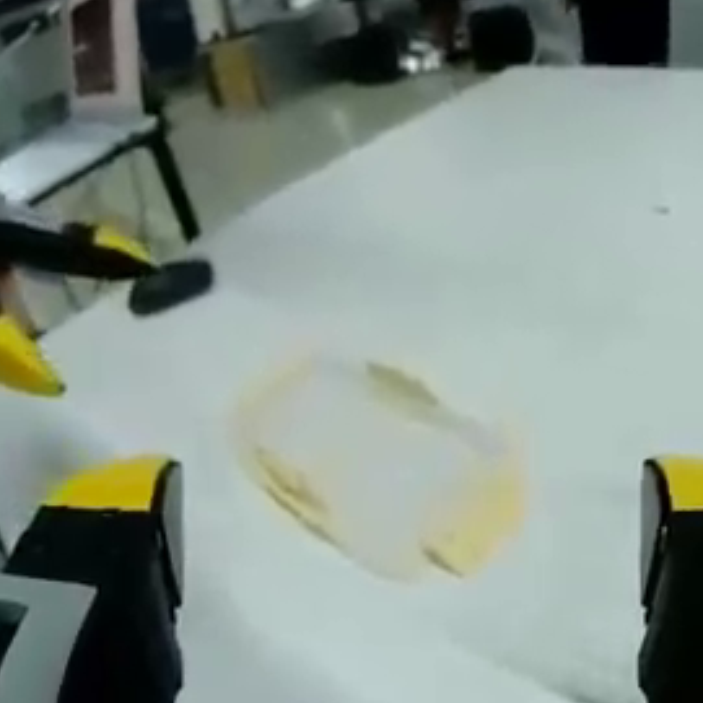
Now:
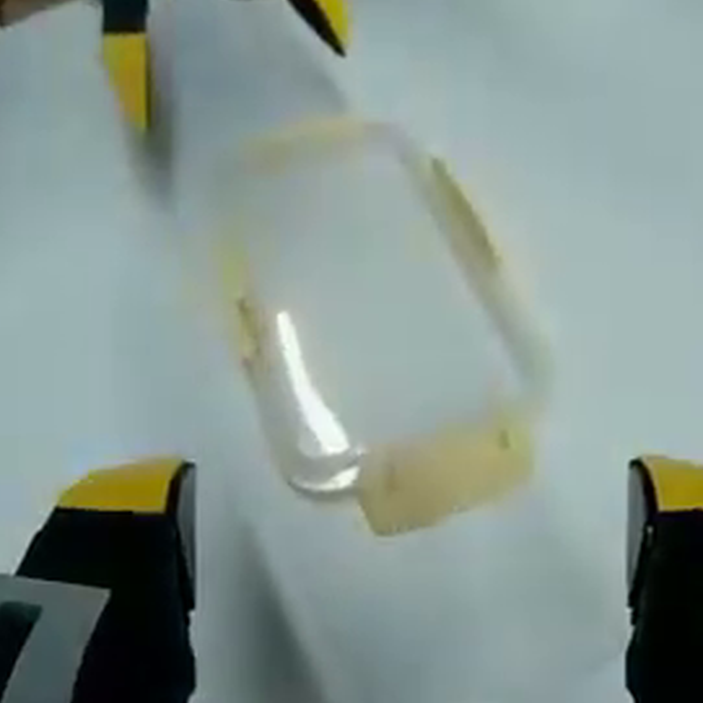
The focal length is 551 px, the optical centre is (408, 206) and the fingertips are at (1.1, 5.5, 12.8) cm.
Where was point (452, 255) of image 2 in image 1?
[401, 412]
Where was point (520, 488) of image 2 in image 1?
[521, 515]
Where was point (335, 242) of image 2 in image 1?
[327, 437]
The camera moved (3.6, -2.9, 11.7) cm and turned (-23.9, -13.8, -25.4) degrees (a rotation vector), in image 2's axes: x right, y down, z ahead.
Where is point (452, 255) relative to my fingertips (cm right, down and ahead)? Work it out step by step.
Same point in image 1: (401, 412)
Lens distortion: too large to triangulate
Depth by eye ≈ 24.8 cm
Right of the camera = (x - centre x) × depth / focal length = (452 - 408) × 24.8 / 551 = 2.0 cm
Down from the camera = (y - centre y) × depth / focal length = (255 - 206) × 24.8 / 551 = 2.2 cm
Offset = (right, down, depth) - fingertips = (2.0, 2.2, 24.8) - (1.1, 5.5, 12.8) = (0.9, -3.3, 12.0) cm
Between the fingers? no
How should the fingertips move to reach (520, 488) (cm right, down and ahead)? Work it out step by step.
Same point in image 1: (521, 515)
Lens distortion: too large to triangulate
Depth by eye ≈ 17.7 cm
Right of the camera ≈ 4.0 cm
Down from the camera ≈ 10.2 cm
Offset = (right, down, depth) - fingertips = (4.0, 10.2, 17.7) - (1.1, 5.5, 12.8) = (2.9, 4.7, 4.9) cm
Between the fingers? no
